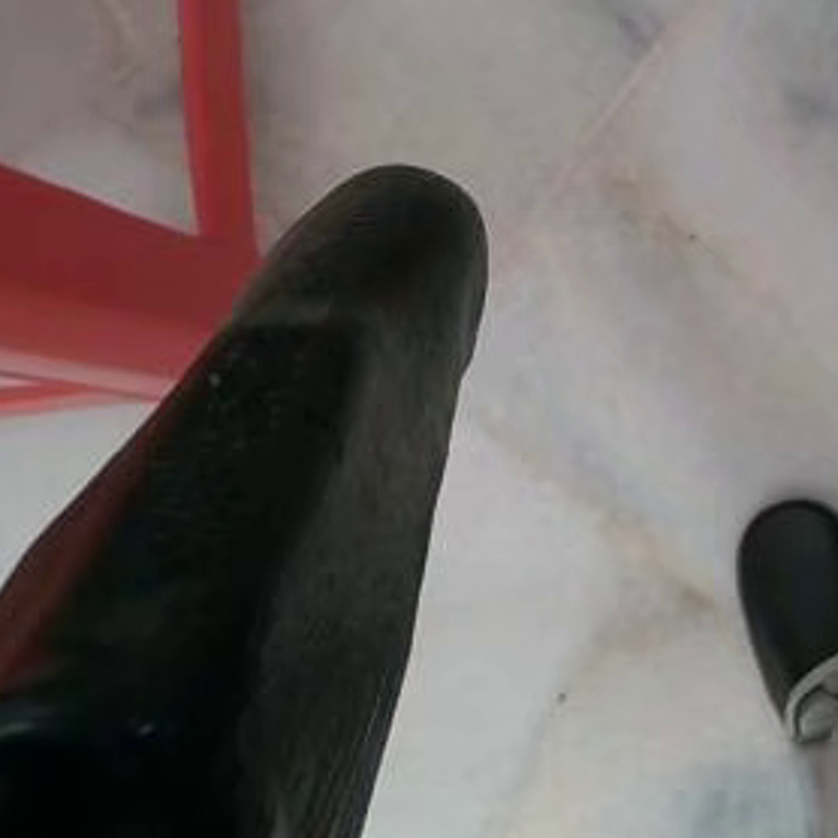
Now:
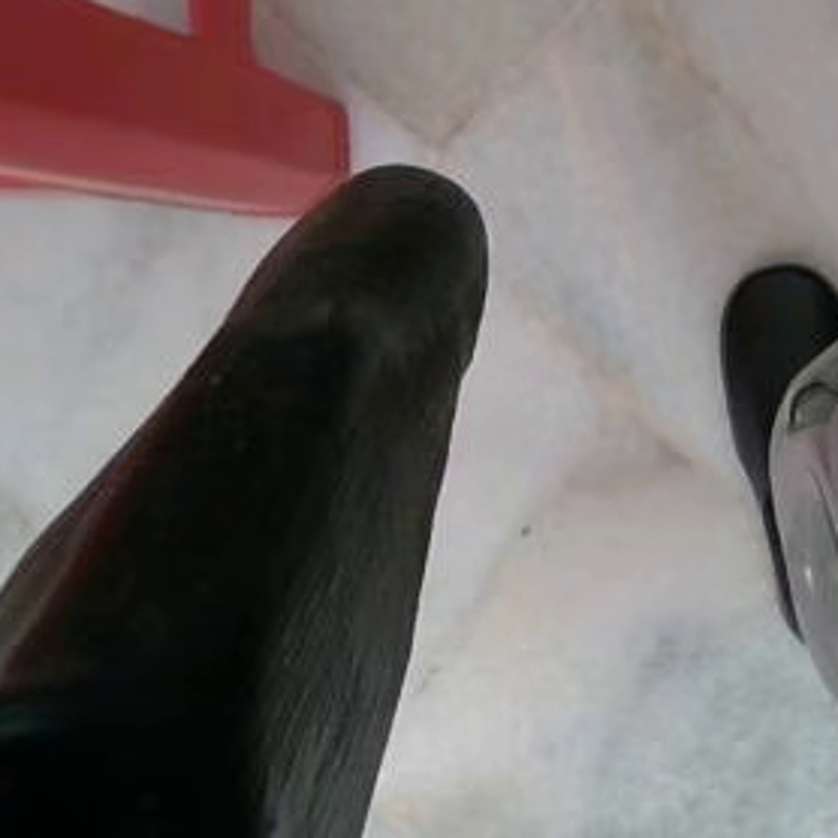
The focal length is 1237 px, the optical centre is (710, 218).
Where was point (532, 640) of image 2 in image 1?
[578, 813]
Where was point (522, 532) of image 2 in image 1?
[558, 698]
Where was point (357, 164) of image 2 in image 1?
hidden
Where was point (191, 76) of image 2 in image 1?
[201, 272]
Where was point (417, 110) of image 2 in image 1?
hidden
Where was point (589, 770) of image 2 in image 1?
out of view
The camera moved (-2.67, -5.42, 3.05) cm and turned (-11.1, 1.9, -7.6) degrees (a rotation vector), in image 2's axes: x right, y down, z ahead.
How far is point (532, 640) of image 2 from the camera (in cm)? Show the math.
Same point in image 1: (578, 813)
Lens distortion: small
Corrected for the turn = (578, 813) rotated by (11.1, -1.9, 7.6) degrees = (489, 519)
Disparity in y = 519 - 640 = -121 px
Pixels from centre = 519 - 218 = 301 px
Depth = (focal length * move down - pixels from centre * move ahead) / disparity = (1237 * (-5.42) - 301 * 3.05) / (-121) = (-6704.54 - 918.05) / (-121) = -7622.59 / (-121) = 63.0 cm
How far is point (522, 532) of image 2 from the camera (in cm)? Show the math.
Same point in image 1: (558, 698)
Lens distortion: small
Corrected for the turn = (558, 698) rotated by (11.1, -1.9, 7.6) degrees = (481, 416)
Disparity in y = 416 - 532 = -116 px
Pixels from centre = 416 - 218 = 198 px
Depth = (focal length * move down - pixels from centre * move ahead) / disparity = (1237 * (-5.42) - 198 * 3.05) / (-116) = (-6704.54 - 603.9) / (-116) = -7308.44 / (-116) = 63.0 cm
